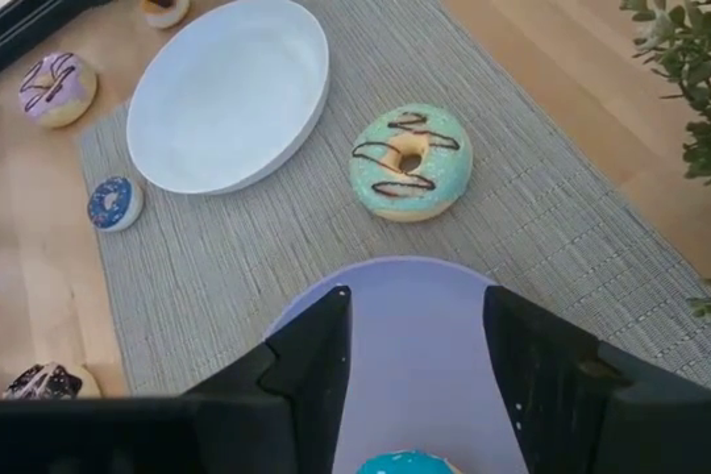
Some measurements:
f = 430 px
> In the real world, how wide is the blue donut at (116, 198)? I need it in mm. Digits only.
50
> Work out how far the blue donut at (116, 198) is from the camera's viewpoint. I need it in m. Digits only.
0.368
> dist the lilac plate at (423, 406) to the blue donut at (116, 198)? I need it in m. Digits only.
0.311
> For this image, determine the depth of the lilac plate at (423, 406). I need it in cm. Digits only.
25.3
